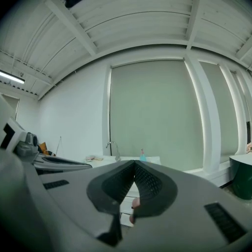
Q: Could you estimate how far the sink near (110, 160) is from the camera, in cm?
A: 93.3 cm
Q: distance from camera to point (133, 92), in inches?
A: 46.2 in
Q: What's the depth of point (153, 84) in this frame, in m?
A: 1.079 m
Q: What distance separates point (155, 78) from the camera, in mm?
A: 1077 mm
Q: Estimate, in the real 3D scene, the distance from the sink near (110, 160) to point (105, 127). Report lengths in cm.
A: 49.4 cm
